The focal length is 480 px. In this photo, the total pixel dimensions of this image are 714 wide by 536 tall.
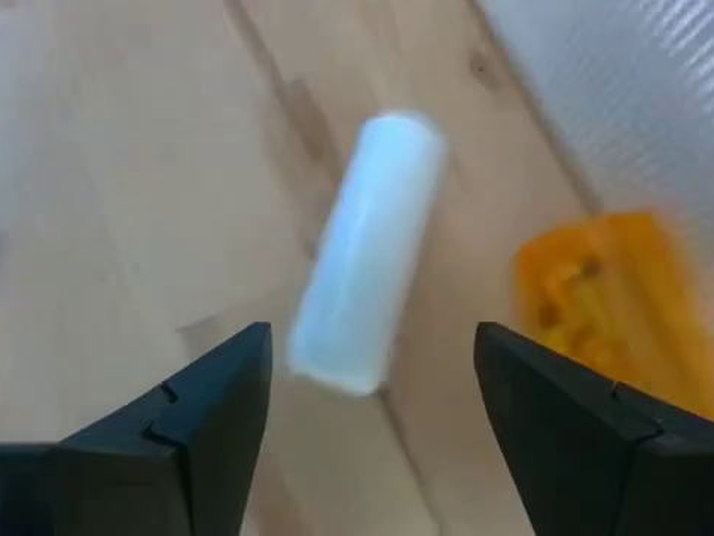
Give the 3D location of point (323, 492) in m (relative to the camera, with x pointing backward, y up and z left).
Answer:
(-0.137, -0.064, 0.010)

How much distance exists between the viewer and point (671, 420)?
0.065m

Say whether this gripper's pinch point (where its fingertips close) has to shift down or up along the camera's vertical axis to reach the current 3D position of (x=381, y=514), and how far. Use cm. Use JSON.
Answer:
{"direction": "down", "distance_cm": 5.2}

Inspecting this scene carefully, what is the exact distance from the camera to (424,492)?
14.1 cm

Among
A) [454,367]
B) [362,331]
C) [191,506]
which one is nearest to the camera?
[191,506]

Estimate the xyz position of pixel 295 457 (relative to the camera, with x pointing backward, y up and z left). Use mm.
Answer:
(-138, -54, 18)

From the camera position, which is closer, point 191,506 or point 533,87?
point 191,506

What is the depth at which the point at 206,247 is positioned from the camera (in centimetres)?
14.6

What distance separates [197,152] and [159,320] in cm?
5.4

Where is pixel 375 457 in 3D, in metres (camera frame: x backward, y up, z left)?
(-0.141, -0.055, -0.005)

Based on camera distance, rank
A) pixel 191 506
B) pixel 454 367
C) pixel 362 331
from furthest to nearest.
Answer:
pixel 454 367
pixel 362 331
pixel 191 506

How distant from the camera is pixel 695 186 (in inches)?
4.60

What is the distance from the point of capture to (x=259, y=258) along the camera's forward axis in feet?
0.484

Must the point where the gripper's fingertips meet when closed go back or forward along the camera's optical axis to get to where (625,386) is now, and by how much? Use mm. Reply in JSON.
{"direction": "back", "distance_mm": 34}

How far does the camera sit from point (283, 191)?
15.3 cm

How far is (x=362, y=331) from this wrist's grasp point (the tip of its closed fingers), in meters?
0.016

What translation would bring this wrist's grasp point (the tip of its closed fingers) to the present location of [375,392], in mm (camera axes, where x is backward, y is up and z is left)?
(-35, -18, 1)

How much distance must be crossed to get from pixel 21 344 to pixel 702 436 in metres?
0.156

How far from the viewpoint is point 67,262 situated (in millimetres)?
140

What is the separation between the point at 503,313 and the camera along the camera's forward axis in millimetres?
155

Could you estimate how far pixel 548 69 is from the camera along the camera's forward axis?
0.153 metres

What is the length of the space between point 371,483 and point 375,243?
0.069 meters

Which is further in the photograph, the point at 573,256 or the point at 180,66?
the point at 180,66

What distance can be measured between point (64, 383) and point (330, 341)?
0.255 ft

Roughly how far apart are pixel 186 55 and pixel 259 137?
0.038 metres

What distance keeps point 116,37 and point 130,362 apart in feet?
0.349
